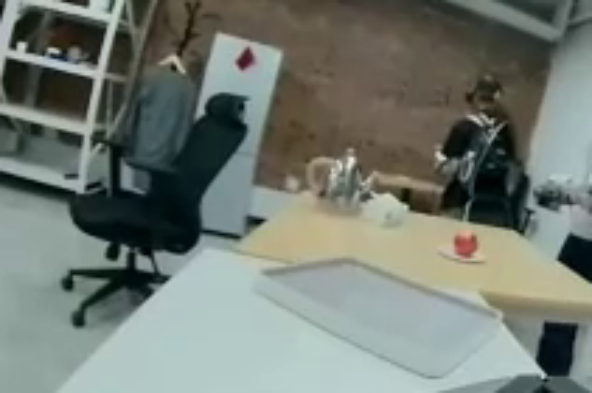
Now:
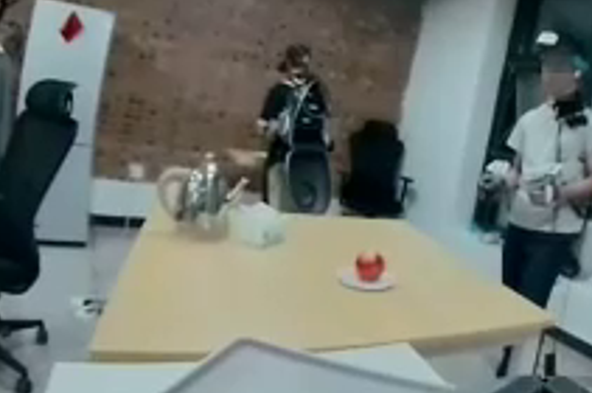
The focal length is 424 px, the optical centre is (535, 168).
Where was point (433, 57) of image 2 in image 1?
[559, 99]
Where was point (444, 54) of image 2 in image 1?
[569, 96]
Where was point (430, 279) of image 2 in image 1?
[516, 262]
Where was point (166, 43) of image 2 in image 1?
[326, 79]
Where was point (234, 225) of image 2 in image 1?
[364, 209]
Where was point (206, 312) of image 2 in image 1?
[327, 250]
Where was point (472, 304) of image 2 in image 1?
[549, 286]
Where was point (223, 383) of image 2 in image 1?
[325, 277]
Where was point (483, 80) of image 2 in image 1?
out of view
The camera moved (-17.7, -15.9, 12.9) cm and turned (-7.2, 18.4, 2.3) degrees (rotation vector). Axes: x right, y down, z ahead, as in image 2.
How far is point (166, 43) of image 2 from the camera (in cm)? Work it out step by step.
In image 1: (326, 79)
Lens distortion: too large to triangulate
Depth by eye: about 255.2 cm
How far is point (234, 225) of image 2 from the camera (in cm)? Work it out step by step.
In image 1: (364, 209)
Lens distortion: too large to triangulate
Depth by eye: about 113.1 cm
